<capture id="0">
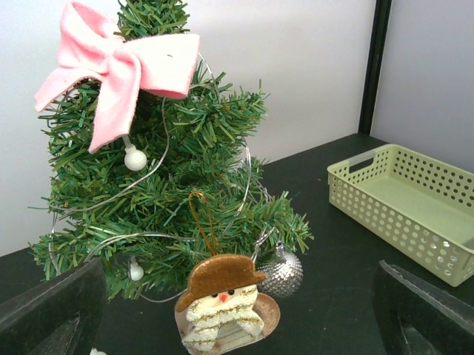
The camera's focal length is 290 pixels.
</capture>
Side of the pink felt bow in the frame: left.
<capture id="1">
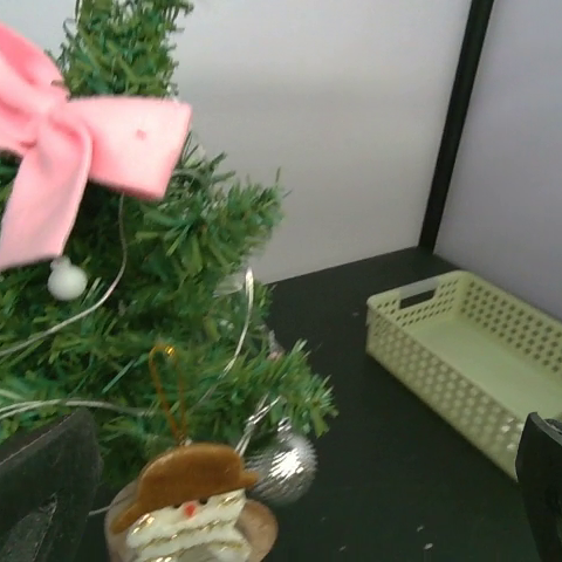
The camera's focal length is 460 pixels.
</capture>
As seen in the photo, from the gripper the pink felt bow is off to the left.
